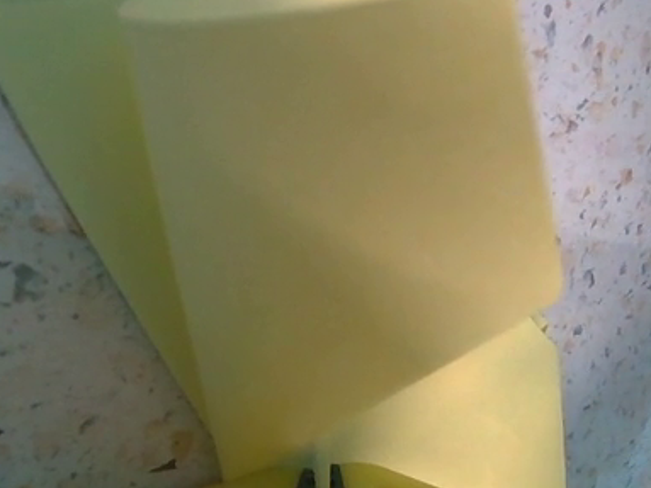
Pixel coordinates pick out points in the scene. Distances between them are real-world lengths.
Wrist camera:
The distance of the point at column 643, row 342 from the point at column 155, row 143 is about 5 inches.
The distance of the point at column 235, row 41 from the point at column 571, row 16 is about 2 inches.
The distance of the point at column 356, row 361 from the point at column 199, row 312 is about 1 inch.
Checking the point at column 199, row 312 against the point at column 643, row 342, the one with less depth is the point at column 199, row 312.
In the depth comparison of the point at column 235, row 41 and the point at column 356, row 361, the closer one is the point at column 235, row 41.
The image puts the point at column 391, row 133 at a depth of 3 inches.
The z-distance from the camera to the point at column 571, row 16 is 4 inches.
